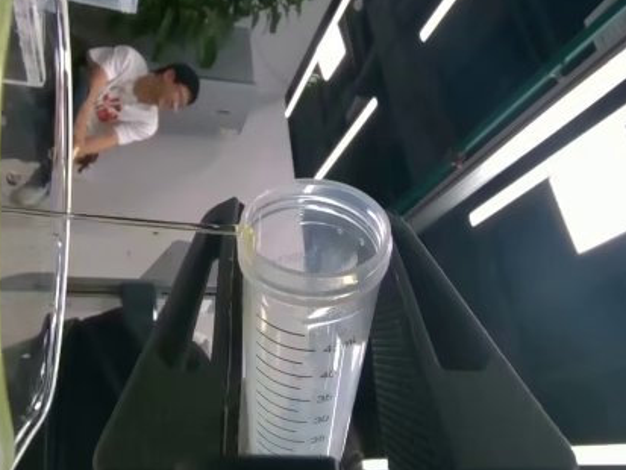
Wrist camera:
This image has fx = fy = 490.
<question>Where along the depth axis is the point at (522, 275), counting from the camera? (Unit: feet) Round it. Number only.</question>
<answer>12</answer>
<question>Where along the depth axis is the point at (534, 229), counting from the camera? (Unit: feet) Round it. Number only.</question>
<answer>12</answer>
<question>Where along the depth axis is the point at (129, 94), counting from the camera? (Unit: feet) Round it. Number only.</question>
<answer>7</answer>
